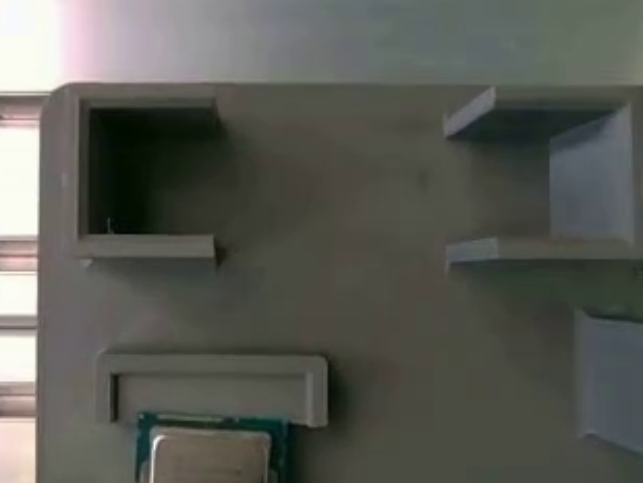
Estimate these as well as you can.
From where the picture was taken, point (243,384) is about 20.6 cm away.
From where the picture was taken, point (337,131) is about 22.1 cm away.
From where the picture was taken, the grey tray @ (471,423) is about 22.2 cm away.
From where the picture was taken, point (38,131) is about 21.7 cm away.
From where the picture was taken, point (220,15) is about 22.4 cm away.
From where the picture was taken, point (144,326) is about 21.2 cm away.
